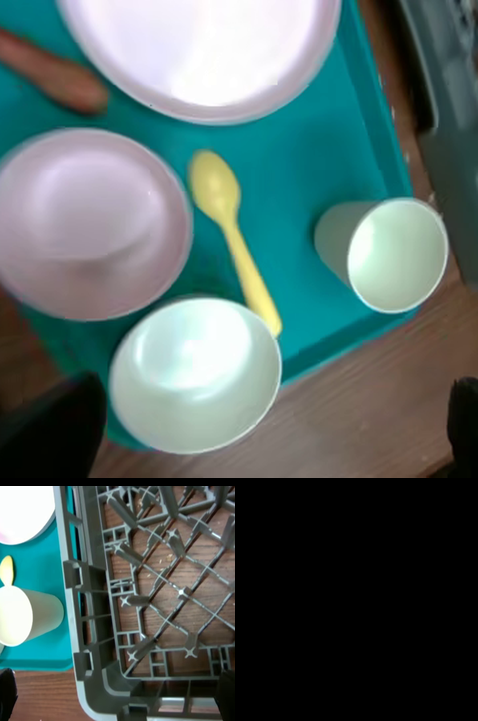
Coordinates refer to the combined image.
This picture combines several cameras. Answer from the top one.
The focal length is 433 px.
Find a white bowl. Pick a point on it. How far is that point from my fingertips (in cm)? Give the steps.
Where the fingertips would meet: pixel (274, 393), depth ~ 9.5 cm
White bowl: pixel (195, 372), depth ~ 33.2 cm
Forward = object depth - fingertip depth = 33.2 - 9.5 = 23.7 cm
Right of the fingertips ~ -6.3 cm
Down from the fingertips ~ 6.8 cm
Distance = sqrt(forward**2 + right**2 + down**2) = sqrt(23.7**2 + (-6.3)**2 + 6.8**2) = 25.4 cm
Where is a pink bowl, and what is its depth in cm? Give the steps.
Location: (86, 218)
Edge pixels: (84, 128), (84, 320)
Size in the image = 320 - 128 = 192 px
True size ~ 12.1 cm
Distance = focal length * true size / size in the image = 433 * 12.1 / 192 = 27.3 cm
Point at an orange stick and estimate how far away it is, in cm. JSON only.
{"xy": [20, 53], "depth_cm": 25.5}
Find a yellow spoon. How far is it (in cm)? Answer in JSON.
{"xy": [231, 233], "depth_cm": 33.2}
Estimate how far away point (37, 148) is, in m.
0.250
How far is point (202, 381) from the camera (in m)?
0.335
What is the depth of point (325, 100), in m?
0.336
